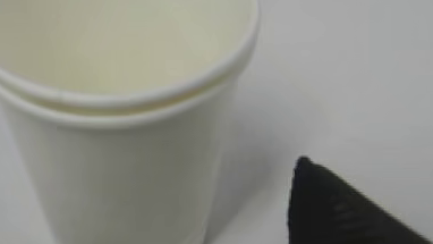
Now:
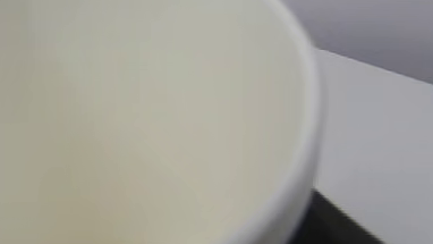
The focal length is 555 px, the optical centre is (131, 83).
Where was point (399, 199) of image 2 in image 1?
out of view
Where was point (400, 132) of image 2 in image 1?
out of view
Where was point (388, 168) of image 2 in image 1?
out of view
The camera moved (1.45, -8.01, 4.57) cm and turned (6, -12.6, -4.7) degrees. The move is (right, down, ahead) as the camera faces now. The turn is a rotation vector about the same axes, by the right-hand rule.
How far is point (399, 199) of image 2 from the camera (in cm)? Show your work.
In image 1: out of view, so can't triangulate
Estimated depth ≈ 26.8 cm
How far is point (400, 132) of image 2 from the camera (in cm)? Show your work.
In image 1: out of view, so can't triangulate
Estimated depth ≈ 30.8 cm
